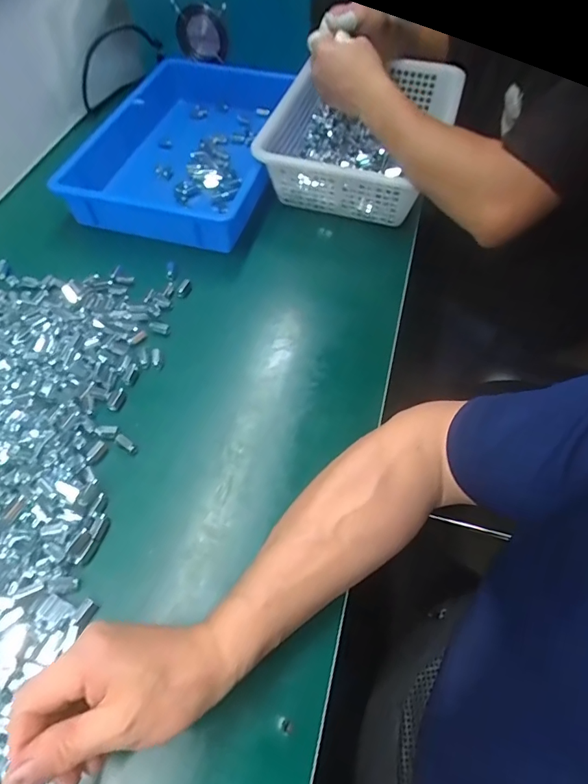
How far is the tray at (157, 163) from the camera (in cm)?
65.0
